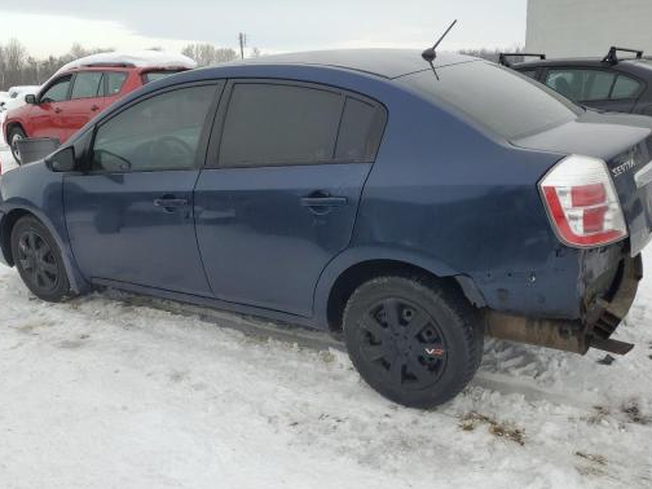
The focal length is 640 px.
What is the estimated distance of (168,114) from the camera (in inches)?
149

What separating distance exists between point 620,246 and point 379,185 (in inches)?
43.4

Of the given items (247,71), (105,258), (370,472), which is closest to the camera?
(370,472)

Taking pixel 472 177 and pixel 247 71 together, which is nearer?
pixel 472 177

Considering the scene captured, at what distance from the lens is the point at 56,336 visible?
4.05 m

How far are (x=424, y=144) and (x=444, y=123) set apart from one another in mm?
125

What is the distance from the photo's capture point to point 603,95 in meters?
6.79

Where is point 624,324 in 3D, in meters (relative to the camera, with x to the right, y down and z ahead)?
(1.79, 0.48, 3.83)

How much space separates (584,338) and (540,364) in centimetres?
69

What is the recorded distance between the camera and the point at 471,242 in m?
2.69

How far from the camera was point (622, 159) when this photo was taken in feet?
8.90

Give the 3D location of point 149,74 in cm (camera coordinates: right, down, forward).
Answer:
(-280, -270, 1006)

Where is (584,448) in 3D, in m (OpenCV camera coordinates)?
(1.11, 0.87, 2.73)

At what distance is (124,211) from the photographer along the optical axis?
3.87m

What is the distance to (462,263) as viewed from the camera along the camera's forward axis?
273cm

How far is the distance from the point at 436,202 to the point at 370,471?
1.17 metres

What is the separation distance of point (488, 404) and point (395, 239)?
96cm

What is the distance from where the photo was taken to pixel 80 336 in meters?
4.03

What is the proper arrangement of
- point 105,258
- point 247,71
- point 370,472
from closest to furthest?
point 370,472 → point 247,71 → point 105,258

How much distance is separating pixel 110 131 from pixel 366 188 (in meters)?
1.96

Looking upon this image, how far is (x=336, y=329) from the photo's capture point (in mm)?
3349

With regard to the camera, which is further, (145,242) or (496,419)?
(145,242)

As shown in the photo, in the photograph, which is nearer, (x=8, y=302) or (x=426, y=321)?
(x=426, y=321)
